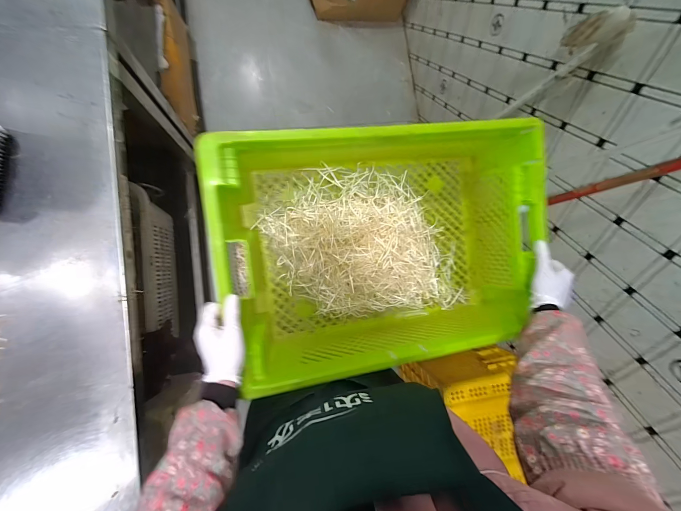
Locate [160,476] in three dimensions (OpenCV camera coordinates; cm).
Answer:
(-20.3, 24.9, 32.8)

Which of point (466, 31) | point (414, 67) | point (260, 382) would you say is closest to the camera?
point (260, 382)

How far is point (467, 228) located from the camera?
2.304ft

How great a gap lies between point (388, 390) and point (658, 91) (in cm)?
77.4

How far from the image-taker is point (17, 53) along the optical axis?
49.2 centimetres

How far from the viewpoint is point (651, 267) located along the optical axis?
0.625 metres

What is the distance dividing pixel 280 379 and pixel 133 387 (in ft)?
0.837

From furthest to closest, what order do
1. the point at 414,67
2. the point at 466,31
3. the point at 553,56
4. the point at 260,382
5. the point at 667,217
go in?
the point at 414,67 > the point at 466,31 > the point at 553,56 > the point at 667,217 > the point at 260,382

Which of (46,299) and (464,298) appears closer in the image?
(46,299)

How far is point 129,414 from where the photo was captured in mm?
496

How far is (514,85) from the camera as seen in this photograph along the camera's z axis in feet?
2.905

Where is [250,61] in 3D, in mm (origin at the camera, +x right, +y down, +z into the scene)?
(-430, -924, 1384)

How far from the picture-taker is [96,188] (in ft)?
1.632

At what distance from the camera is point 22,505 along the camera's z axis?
471 millimetres

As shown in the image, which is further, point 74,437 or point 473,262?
point 473,262

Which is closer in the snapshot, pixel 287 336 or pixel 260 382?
pixel 260 382

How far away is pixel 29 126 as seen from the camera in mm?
480

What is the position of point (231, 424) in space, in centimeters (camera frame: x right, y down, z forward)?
(-14.6, 22.7, 39.0)

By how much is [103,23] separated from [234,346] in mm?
608

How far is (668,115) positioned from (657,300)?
0.374m

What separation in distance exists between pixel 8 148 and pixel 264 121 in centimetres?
102.2

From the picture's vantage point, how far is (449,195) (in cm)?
69.9

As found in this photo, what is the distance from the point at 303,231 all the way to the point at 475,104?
2.964 ft
